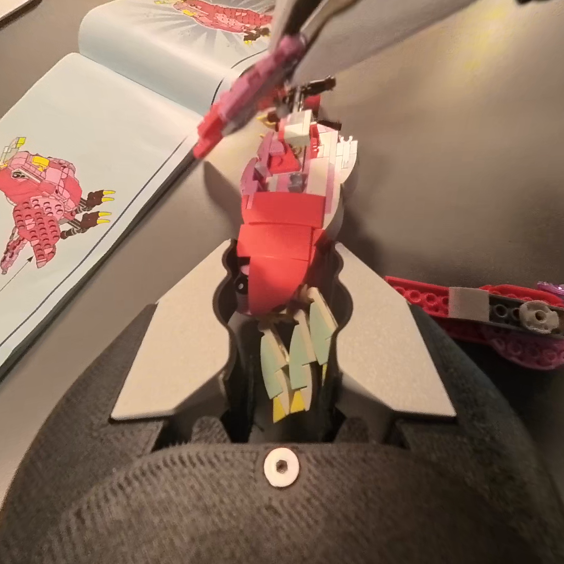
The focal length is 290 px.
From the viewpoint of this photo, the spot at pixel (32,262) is 160 millimetres away.
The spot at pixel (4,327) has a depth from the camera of 148 millimetres.
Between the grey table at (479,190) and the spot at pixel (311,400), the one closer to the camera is the spot at pixel (311,400).
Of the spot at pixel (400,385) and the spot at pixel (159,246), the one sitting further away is the spot at pixel (159,246).
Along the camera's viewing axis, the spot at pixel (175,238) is 166 millimetres out.
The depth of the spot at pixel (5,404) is 141 millimetres.
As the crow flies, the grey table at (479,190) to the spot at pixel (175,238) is 187 millimetres.
